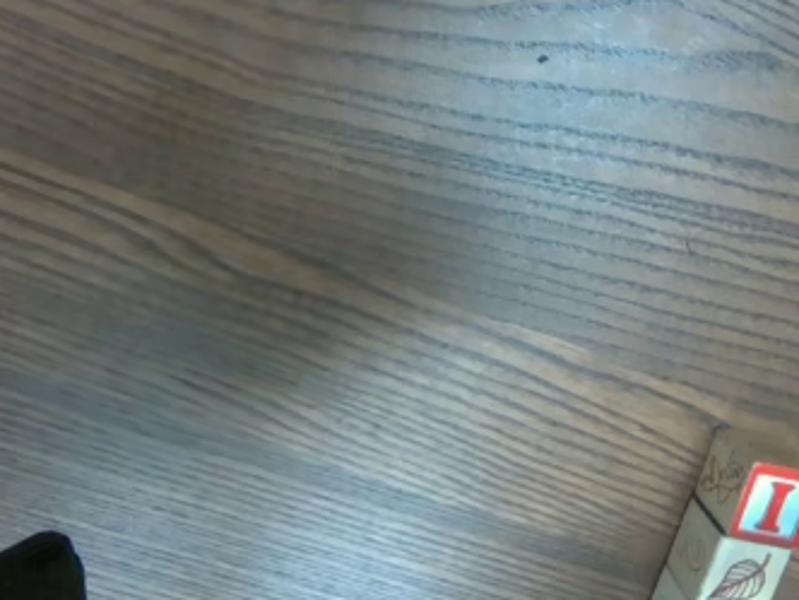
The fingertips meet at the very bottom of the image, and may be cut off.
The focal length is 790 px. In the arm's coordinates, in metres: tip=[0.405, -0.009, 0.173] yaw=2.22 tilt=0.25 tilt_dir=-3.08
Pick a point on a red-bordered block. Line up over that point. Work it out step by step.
Red-bordered block: pixel (780, 495)
Going straight down, the gripper lands at: (404, 274)
Gap right in the image ≈ 0.130 m
Gap up in the image ≈ -0.076 m
Image right, in the arm's axes = (cos(yaw), sin(yaw)) = (cos(2.22), sin(2.22)) = (-0.605, 0.797)
Image up, in the arm's axes = (-sin(yaw), cos(yaw)) = (-0.797, -0.605)
Move = gap right × image right + gap up × image up = 0.130 × (-0.605, 0.797) + (-0.076) × (-0.797, -0.605) = (-0.018, 0.150) m
New position = tip + move = (0.405, -0.009) + (-0.018, 0.150) = (0.387, 0.141) m
Distance to move = √((-0.018)² + 0.150²) = 0.151 m
Lined up before the move (within 0.02 m)? 0.151 ≥ 0.02, so no
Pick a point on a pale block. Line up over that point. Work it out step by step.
Pale block: pixel (728, 569)
Going straight down, the gripper lands at: (404, 274)
Gap right in the image ≈ 0.113 m
Gap up in the image ≈ -0.104 m
Image right, in the arm's axes = (cos(yaw), sin(yaw)) = (cos(2.22), sin(2.22)) = (-0.605, 0.797)
Image up, in the arm's axes = (-sin(yaw), cos(yaw)) = (-0.797, -0.605)
Move = gap right × image right + gap up × image up = 0.113 × (-0.605, 0.797) + (-0.104) × (-0.797, -0.605) = (0.015, 0.153) m
New position = tip + move = (0.405, -0.009) + (0.015, 0.153) = (0.420, 0.144) m
Distance to move = √(0.015² + 0.153²) = 0.154 m
Lined up before the move (within 0.02 m)? 0.154 ≥ 0.02, so no
